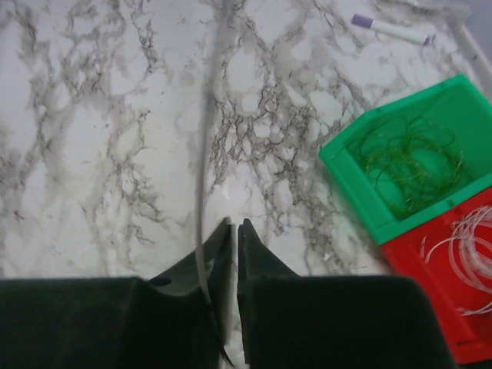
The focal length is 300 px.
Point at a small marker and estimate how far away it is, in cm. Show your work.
Pixel: (388, 29)
Edge pixels: (352, 18), (429, 41)
Apparent size = √((429 − 352)² + (41 − 18)²) = 80 px
Real size ≈ 12.6 cm
Distance = focal length × real size ÷ apparent size = 300 × 12.6 ÷ 80 = 47.2 cm
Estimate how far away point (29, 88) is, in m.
0.385
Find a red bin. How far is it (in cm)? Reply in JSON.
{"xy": [461, 324], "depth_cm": 26.7}
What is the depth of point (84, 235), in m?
0.318
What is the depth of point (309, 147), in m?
0.380
